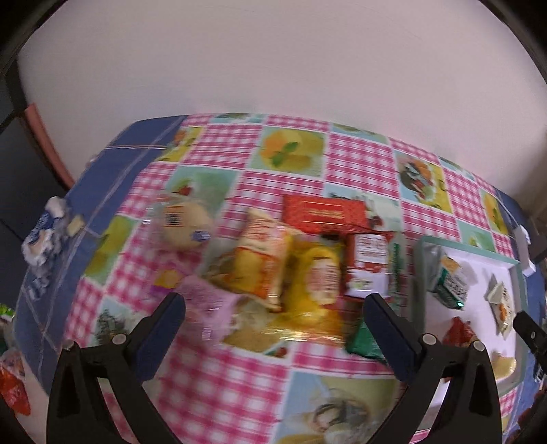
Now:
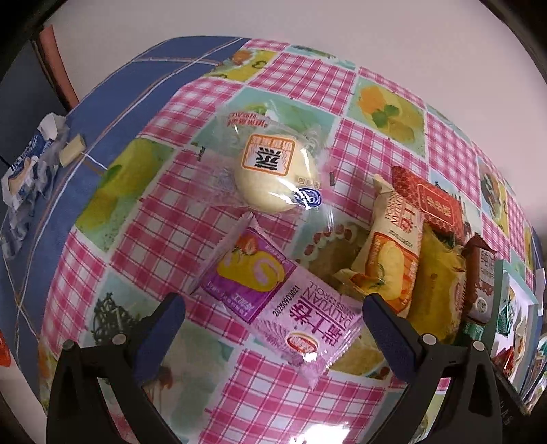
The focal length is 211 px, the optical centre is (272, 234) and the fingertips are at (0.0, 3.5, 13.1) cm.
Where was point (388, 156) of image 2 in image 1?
[280, 188]
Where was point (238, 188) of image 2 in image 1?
[165, 238]
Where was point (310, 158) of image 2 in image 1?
[201, 212]
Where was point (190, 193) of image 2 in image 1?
[146, 245]
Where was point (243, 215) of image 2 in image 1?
[170, 253]
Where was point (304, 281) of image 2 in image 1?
[193, 283]
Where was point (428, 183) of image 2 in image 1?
[320, 197]
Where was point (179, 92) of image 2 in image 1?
[138, 178]
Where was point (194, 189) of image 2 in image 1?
[147, 242]
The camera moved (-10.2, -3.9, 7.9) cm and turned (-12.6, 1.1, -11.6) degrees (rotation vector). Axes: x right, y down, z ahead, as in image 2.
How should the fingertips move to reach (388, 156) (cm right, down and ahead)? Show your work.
Match in image 1: (280, 188)
Lens distortion: too large to triangulate
Estimated depth ≈ 19.2 cm
Right of the camera ≈ 12.6 cm
Down from the camera ≈ -8.5 cm
Offset = (right, down, depth) - fingertips = (12.6, -8.5, 19.2) - (0.0, 3.5, 13.1) = (12.6, -12.0, 6.1) cm
Between the fingers? no
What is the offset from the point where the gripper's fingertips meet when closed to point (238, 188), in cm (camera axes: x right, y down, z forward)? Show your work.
Match in image 1: (165, 238)
Lens distortion: too large to triangulate
Estimated depth ≈ 14.1 cm
Right of the camera ≈ -2.4 cm
Down from the camera ≈ -3.2 cm
Offset = (right, down, depth) - fingertips = (-2.4, -3.2, 14.1) - (0.0, 3.5, 13.1) = (-2.4, -6.7, 1.0) cm
Between the fingers? no
